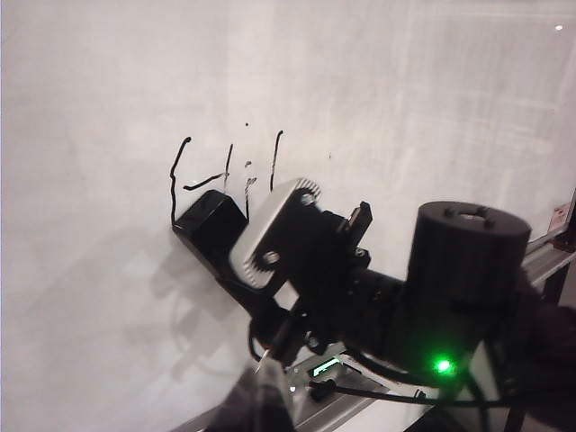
### Camera-to-pixel x=418, y=121 range? (Unit: metres)
0.493 m

### For pixel x=155, y=108 and pixel x=440, y=360, which is farther from the camera?
pixel x=155, y=108

### From this vantage point, how far off is pixel x=143, y=237? (Unit: metres)
0.327 m

### Length of the straight line joining pixel x=243, y=81 and pixel x=143, y=237? (Unit: metres)
0.150 m

### How far is pixel x=292, y=50 from me, looking through this camera? (Unit: metres)
0.353 m

### Measure pixel x=155, y=108 to pixel x=440, y=360, straight line. (Unit: metres)
0.257 m

### I want to know how far pixel x=357, y=258 is from the camera. (Unit: metres)
0.306 m

